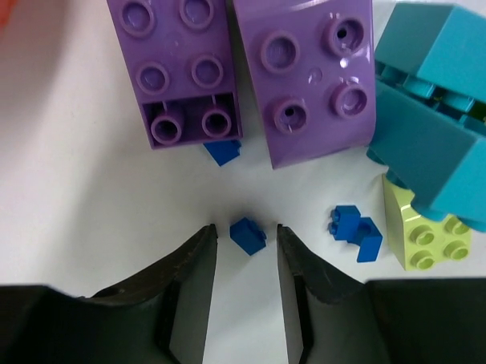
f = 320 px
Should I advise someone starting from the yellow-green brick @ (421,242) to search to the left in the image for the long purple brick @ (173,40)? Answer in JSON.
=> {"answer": "yes"}
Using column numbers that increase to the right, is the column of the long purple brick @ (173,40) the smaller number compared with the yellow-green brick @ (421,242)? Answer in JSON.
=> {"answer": "yes"}
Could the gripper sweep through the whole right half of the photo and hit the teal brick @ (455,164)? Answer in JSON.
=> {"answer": "yes"}
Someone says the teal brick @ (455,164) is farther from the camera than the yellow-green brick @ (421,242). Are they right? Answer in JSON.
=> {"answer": "no"}
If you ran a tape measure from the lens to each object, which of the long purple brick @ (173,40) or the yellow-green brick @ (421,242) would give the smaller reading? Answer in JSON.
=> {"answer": "the long purple brick"}
